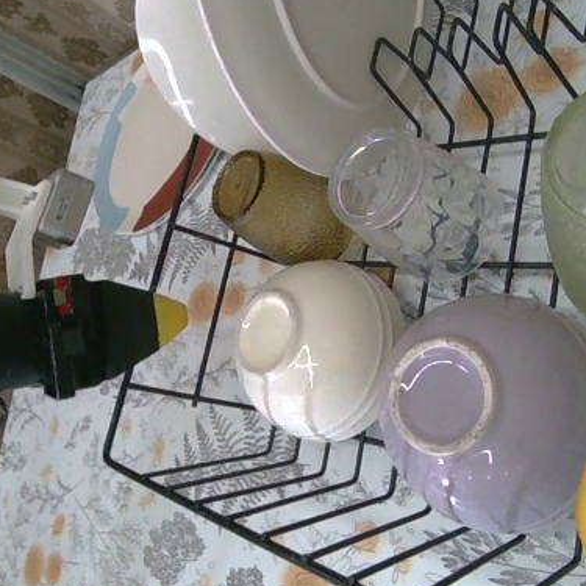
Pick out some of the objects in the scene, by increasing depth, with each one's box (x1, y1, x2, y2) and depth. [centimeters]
- clear glass: [328, 130, 505, 281], 31.1 cm
- white bowl: [234, 261, 403, 441], 33.8 cm
- amber glass: [213, 152, 353, 264], 38.3 cm

